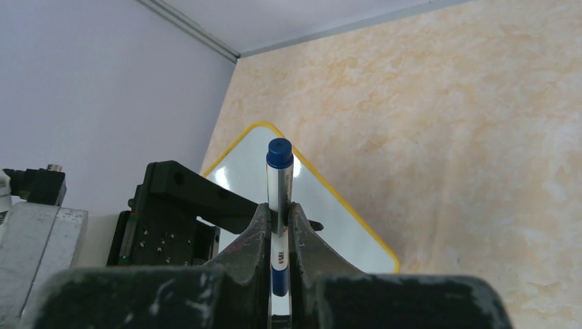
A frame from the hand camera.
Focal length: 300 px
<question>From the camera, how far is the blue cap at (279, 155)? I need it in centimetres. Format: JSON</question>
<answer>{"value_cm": 10.9}</answer>
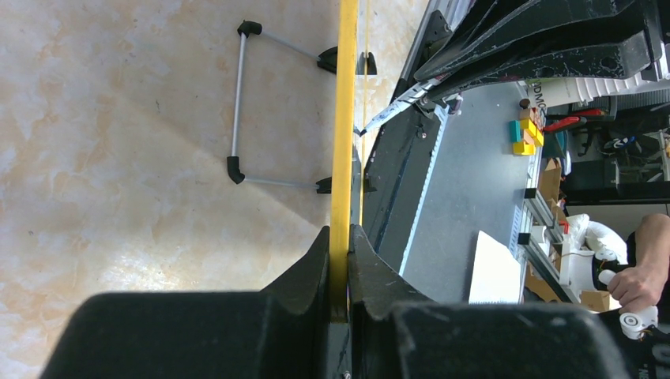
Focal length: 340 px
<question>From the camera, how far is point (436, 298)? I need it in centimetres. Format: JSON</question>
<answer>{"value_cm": 53.4}</answer>
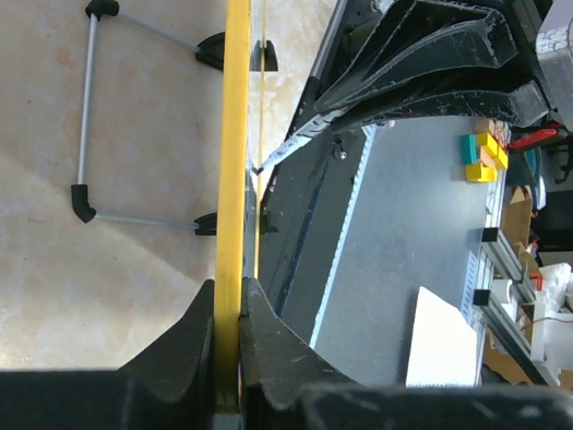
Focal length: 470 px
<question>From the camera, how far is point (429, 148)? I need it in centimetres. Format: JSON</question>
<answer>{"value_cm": 74.8}</answer>
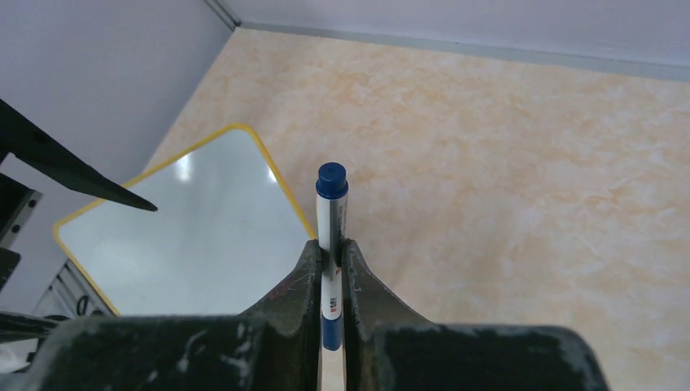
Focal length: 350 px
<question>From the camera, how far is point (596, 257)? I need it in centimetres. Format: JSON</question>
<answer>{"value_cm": 38.9}</answer>
